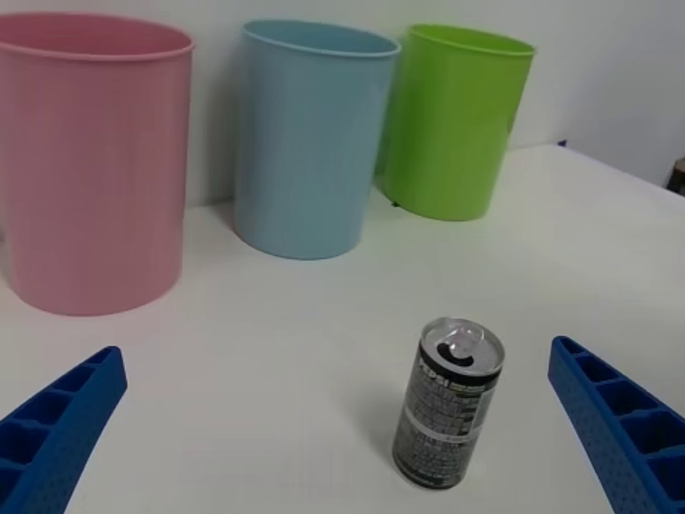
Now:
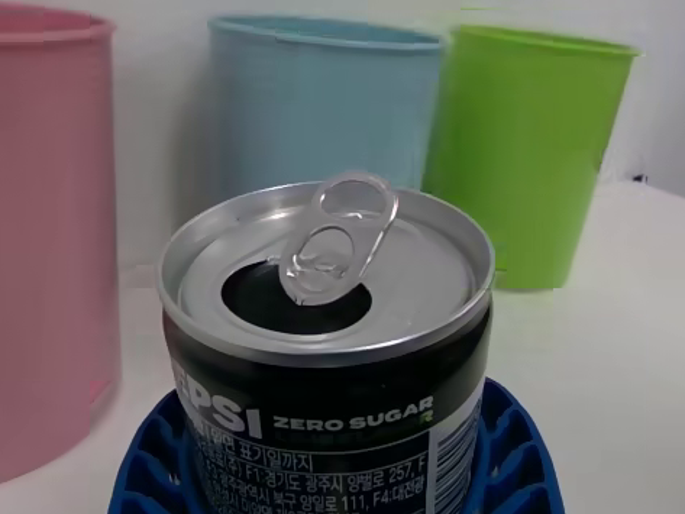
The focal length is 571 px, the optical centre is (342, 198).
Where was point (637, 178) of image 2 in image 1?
[561, 143]
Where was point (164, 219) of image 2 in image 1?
[198, 164]
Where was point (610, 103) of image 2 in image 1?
[514, 89]
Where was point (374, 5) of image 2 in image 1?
[350, 11]
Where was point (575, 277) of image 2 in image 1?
[492, 214]
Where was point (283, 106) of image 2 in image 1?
[291, 91]
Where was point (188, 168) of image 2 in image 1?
[216, 128]
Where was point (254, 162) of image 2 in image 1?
[270, 126]
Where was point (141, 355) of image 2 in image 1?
[190, 253]
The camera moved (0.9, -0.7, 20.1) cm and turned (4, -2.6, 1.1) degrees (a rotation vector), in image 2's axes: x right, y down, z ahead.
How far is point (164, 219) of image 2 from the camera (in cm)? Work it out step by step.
Same point in image 1: (198, 164)
Lens distortion: small
With the camera's turn undone = (198, 164) rotated by (-4, 2.6, -1.1) degrees = (225, 207)
Shift in x = 225 - 164 = 61 px
Pixels from centre = 225 - 342 = -117 px
Depth = (focal length * move right - pixels from centre * move ahead) / shift = (571 * 0.9 - (-117) * 20.1) / 61 = (513.9 - (-2351.7)) / 61 = 2865.6 / 61 = 47.0 cm
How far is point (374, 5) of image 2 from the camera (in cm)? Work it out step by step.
Same point in image 1: (350, 11)
Lens distortion: small
With the camera's turn undone = (350, 11) rotated by (-4, 2.6, -1.1) degrees = (372, 54)
Shift in y = 54 - 5 = 49 px
Pixels from centre = 54 - 198 = -144 px
Depth = (focal length * move down - pixels from centre * move ahead) / shift = (571 * (-0.7) - (-144) * 20.1) / 49 = (-399.7 - (-2894.4)) / 49 = 2494.7 / 49 = 50.9 cm
